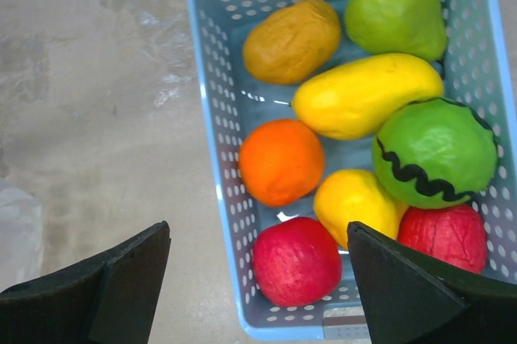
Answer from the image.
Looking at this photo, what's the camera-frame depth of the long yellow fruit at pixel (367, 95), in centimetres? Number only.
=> 24.9
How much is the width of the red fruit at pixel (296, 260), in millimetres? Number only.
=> 74
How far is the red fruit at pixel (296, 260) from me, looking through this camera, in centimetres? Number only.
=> 24.6
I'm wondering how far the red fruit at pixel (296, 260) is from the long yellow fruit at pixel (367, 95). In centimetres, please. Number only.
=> 14.0
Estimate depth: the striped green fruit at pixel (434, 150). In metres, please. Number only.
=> 0.201
